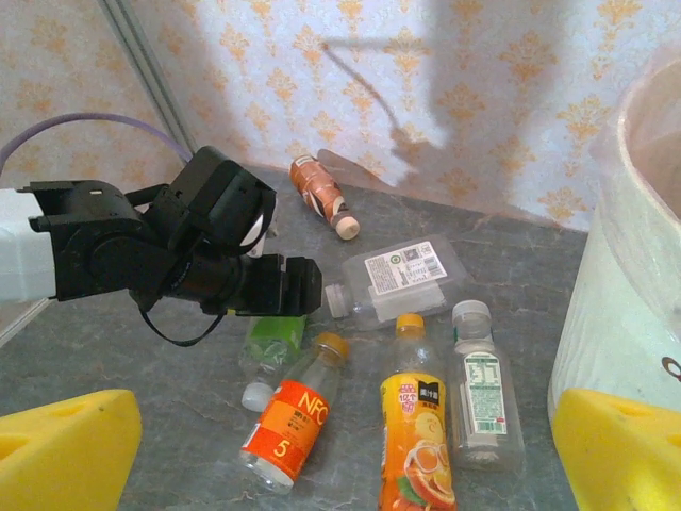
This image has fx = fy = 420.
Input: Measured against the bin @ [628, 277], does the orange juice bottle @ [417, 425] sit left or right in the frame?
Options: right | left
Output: left
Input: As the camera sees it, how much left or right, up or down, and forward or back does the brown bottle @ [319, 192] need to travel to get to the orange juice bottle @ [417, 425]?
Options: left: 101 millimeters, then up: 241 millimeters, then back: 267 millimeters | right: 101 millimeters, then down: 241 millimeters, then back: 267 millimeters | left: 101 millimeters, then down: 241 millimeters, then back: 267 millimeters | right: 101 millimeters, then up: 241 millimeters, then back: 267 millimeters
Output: right: 101 millimeters, then down: 241 millimeters, then back: 267 millimeters
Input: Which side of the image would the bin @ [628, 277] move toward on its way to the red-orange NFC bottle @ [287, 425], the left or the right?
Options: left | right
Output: left
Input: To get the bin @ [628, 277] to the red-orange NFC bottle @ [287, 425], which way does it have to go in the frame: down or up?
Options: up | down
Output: down
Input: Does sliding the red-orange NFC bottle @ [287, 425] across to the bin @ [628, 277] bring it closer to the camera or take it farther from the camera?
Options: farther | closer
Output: closer
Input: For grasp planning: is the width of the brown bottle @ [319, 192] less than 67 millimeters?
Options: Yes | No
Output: Yes
